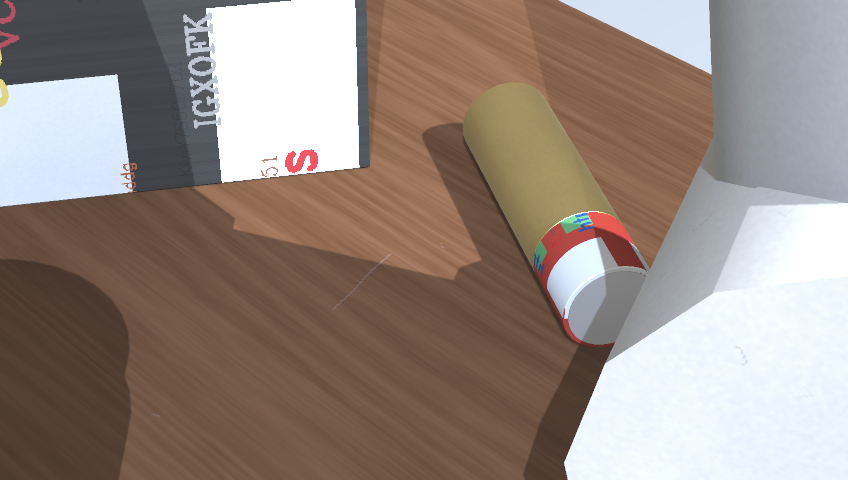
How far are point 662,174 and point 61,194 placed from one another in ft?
0.456

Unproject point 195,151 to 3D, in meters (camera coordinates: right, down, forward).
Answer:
(-0.052, -0.020, 0.373)

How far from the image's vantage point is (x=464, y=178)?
382mm

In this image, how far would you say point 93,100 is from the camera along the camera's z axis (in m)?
0.359

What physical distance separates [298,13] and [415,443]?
10.1cm

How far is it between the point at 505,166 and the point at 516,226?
0.015 meters

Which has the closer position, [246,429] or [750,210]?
[750,210]

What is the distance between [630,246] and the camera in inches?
13.08

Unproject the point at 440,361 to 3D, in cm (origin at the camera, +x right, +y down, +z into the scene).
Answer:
(0.3, 2.5, 33.3)

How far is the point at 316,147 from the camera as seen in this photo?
0.378 metres

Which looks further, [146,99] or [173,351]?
[146,99]

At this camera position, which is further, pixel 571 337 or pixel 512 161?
pixel 512 161

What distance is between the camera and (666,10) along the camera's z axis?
1.458ft

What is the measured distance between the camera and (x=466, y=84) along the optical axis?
41.4 cm

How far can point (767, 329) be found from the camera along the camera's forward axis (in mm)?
148

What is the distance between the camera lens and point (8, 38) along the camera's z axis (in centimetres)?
34.6

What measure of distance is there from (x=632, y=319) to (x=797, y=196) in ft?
0.066

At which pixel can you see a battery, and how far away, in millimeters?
[556, 212], 340 millimeters
